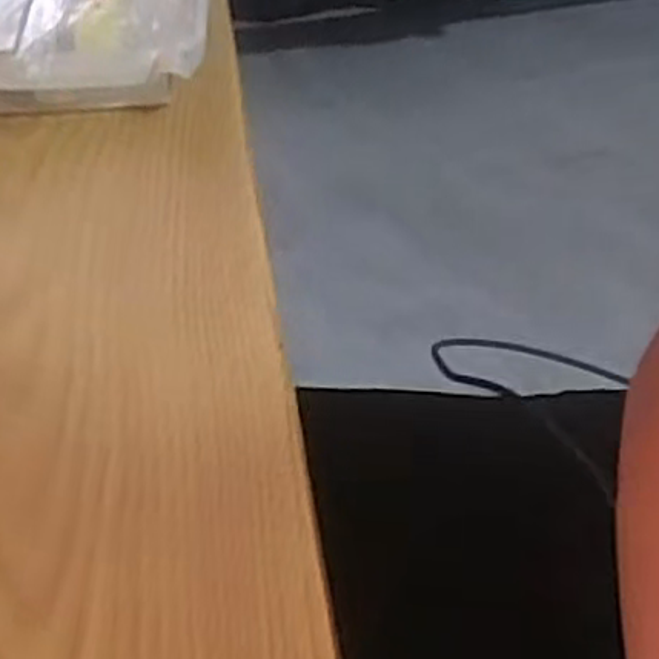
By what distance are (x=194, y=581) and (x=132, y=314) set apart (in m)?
0.116

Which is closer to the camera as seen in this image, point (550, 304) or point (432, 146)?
point (550, 304)

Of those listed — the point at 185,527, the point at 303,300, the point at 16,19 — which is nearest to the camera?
the point at 185,527

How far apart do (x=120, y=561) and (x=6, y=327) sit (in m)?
0.113

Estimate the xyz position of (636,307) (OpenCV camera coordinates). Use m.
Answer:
(0.382, -0.031, 1.309)

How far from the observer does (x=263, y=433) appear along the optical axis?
1.264 feet

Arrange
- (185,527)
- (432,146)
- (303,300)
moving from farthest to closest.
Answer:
(432,146) → (303,300) → (185,527)

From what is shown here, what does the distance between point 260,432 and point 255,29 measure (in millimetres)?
1130

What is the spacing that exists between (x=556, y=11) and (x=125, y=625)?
51.36 inches

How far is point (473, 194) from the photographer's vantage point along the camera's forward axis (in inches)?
52.49

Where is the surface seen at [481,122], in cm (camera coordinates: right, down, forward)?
(22.8, -31.7, 152.6)

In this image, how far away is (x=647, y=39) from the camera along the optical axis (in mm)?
1497

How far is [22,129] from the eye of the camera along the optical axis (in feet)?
1.517

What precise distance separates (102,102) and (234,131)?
0.213ft

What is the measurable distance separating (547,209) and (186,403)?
3.327 ft

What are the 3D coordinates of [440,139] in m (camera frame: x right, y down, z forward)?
(0.162, -0.284, 1.486)

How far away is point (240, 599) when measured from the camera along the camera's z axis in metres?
0.355

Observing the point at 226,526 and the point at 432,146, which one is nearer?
the point at 226,526

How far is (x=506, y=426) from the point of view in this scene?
58.2cm

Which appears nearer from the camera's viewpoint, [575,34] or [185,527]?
[185,527]

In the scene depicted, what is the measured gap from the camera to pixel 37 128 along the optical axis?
18.21 inches

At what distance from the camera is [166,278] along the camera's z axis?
0.424 m

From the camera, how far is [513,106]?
1.526 metres
